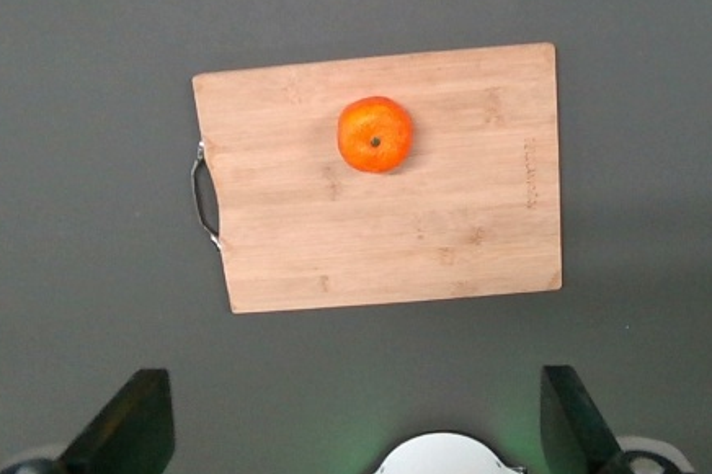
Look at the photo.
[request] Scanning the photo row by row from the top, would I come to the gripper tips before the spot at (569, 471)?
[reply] yes
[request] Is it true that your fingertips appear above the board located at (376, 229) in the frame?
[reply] no
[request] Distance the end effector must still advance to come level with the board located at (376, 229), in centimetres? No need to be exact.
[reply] 45
